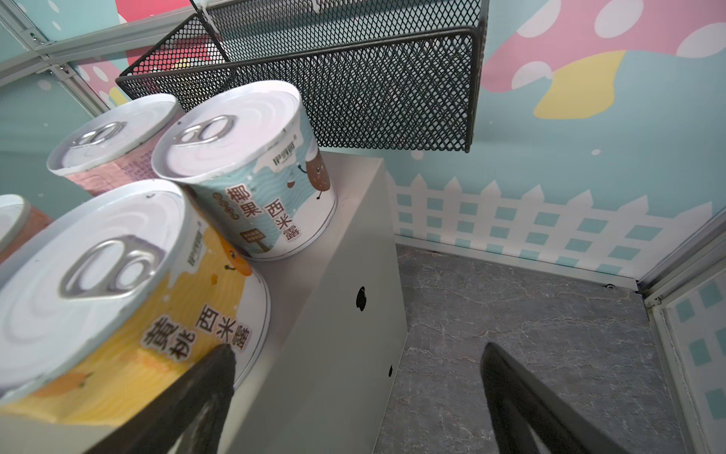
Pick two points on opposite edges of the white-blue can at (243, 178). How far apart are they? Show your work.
True size ≈ 9.3 cm
Edge pixels: (214, 96), (273, 259)
Size in the image = √((273 − 214)² + (259 − 96)²) = 173 px
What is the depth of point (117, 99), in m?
0.631
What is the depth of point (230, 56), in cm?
38.9
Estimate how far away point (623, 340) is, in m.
0.374
